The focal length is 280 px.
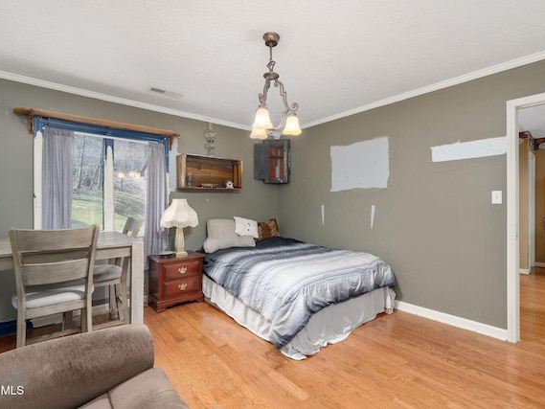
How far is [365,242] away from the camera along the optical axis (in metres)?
3.44

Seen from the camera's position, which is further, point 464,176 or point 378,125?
point 378,125

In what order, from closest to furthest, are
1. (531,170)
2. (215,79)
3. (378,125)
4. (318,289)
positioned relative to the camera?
(318,289) < (215,79) < (378,125) < (531,170)

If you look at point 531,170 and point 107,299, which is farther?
point 531,170

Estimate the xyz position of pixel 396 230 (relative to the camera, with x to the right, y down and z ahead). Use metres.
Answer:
(1.40, 0.29, 3.13)

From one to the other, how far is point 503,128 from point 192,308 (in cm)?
354

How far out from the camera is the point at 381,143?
3279 mm

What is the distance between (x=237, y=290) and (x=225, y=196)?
175 cm

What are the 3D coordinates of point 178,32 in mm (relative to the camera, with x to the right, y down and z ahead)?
(-662, -1220, 1997)

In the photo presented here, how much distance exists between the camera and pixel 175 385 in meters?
1.83

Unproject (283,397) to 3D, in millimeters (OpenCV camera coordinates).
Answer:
(73, 1188, 1723)

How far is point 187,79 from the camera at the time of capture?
2.74 meters

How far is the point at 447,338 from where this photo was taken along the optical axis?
242cm

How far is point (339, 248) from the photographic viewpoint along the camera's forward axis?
373 cm

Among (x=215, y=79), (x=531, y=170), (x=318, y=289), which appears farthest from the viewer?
(x=531, y=170)

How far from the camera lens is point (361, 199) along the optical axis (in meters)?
3.49

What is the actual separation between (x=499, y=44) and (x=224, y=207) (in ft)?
11.2

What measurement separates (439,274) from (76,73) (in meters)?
4.01

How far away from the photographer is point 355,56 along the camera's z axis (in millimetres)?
2293

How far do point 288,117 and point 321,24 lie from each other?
0.64 meters

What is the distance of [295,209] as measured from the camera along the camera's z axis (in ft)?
14.4

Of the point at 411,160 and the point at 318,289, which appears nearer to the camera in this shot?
the point at 318,289

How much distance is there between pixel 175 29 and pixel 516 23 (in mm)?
2321
